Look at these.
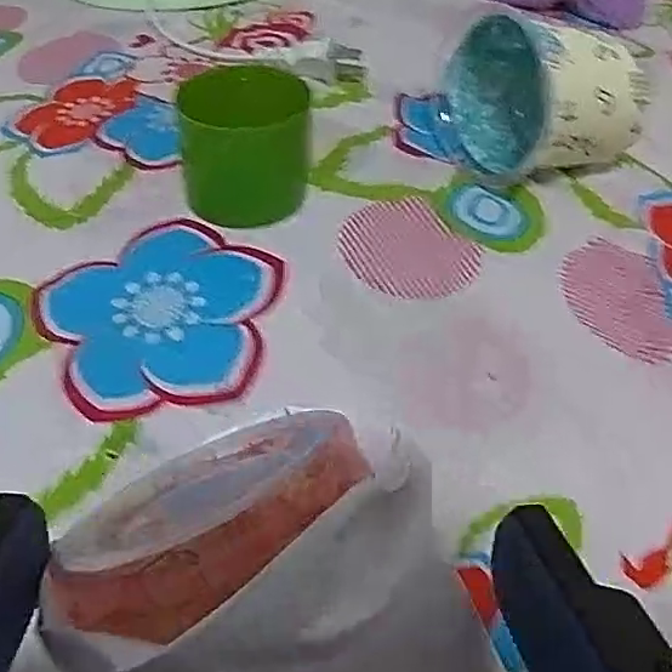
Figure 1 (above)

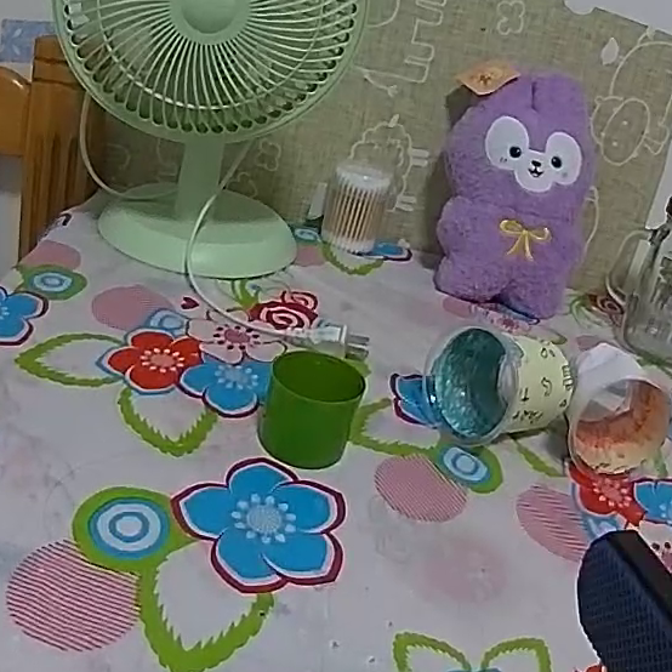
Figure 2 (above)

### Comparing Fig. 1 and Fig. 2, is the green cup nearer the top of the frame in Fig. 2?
No

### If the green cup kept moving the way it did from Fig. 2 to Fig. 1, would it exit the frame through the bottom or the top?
The top

